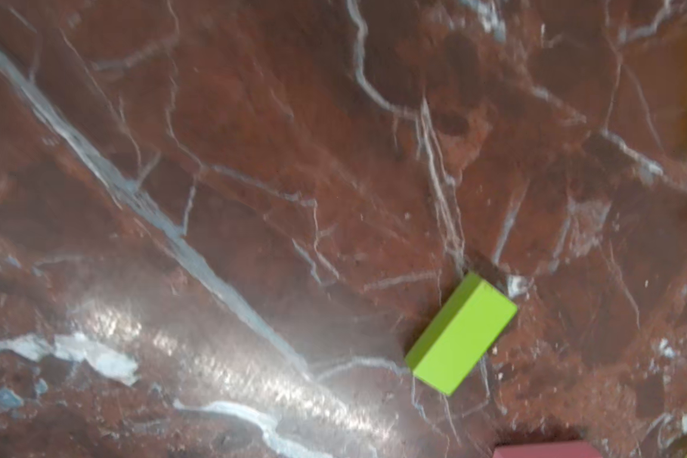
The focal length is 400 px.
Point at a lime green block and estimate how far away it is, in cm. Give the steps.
Position in the image: (476, 314)
Edges: (424, 381), (495, 288)
Apparent size = sqrt((495 - 424)^2 + (381 - 288)^2) = 117 px
True size ≈ 5.0 cm
Depth = focal length * true size / apparent size = 400 * 5.0 / 117 = 17.1 cm
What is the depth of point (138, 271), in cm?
15.2
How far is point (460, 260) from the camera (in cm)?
18.1
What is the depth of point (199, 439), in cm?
18.1
